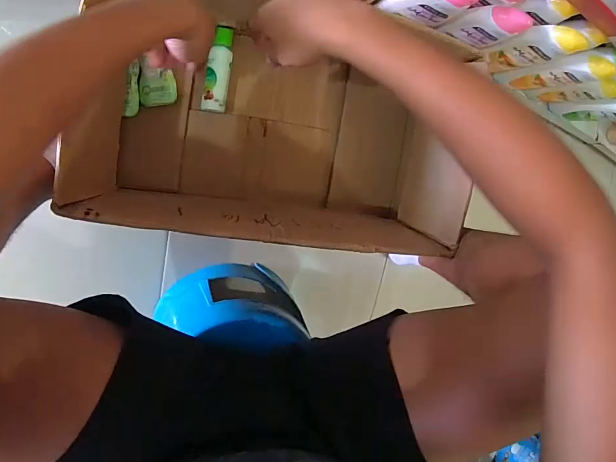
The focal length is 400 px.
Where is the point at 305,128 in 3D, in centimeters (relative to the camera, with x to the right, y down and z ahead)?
(-0.1, -16.5, 64.2)

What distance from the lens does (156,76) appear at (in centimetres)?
52.7

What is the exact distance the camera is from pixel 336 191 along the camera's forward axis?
681 millimetres

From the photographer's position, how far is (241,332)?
0.491 metres

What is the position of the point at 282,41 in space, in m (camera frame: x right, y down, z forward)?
(-0.016, -0.164, 0.323)

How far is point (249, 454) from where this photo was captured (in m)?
0.309

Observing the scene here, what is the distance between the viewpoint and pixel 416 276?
76.1 cm

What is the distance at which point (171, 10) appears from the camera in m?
0.254

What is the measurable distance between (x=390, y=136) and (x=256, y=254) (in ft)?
1.024

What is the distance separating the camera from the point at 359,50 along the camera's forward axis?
0.892ft

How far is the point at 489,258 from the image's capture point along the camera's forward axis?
1.546 ft

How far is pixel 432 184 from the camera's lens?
582 mm

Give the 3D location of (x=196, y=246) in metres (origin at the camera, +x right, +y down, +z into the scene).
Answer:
(-0.185, 0.026, 0.649)
